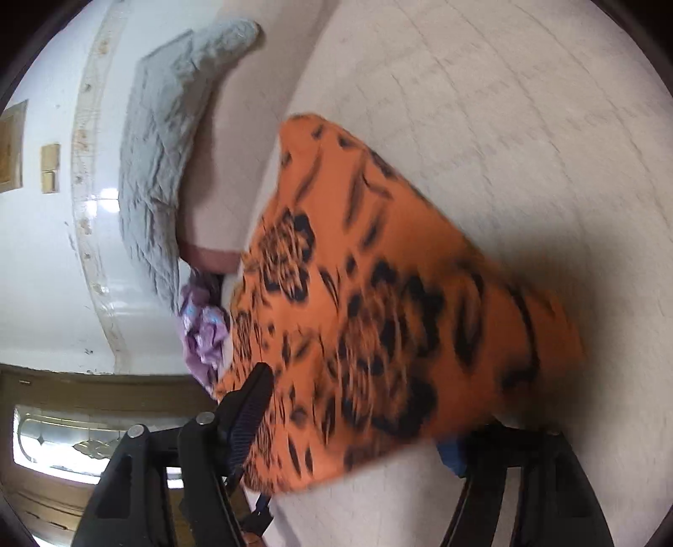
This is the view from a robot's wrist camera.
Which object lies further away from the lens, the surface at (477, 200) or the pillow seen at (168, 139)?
The pillow seen at (168, 139).
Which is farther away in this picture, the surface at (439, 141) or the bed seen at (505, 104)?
The surface at (439, 141).
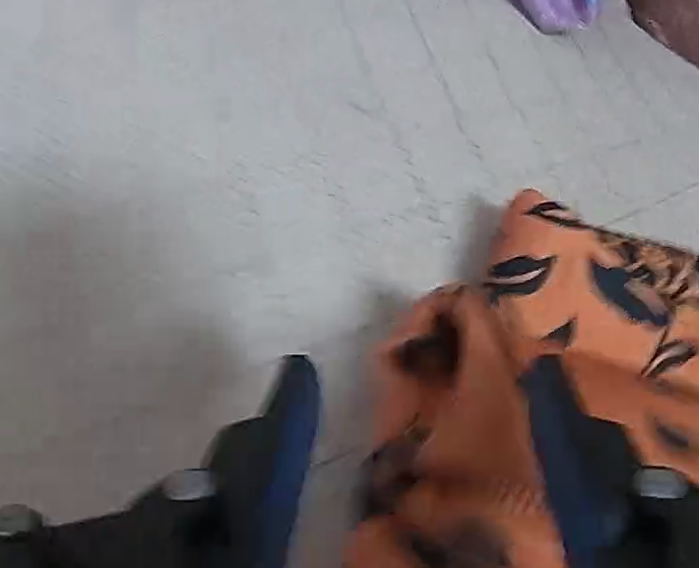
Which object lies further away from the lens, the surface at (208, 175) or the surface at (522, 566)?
The surface at (208, 175).
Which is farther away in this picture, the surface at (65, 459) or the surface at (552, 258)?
The surface at (552, 258).
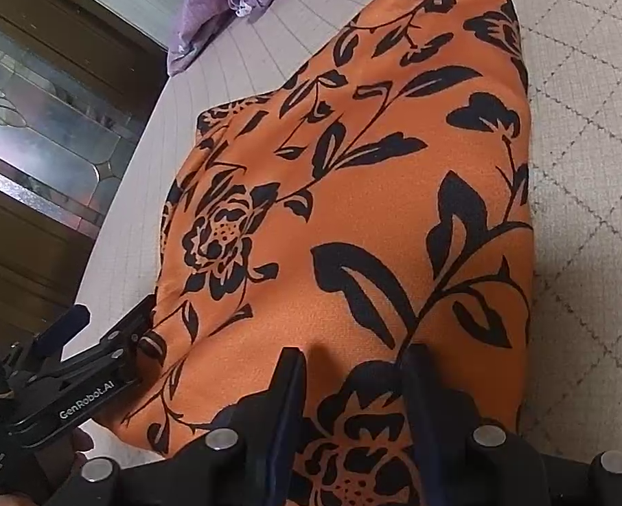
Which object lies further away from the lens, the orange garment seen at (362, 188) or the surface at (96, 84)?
The surface at (96, 84).
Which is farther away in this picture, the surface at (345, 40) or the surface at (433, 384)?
The surface at (345, 40).
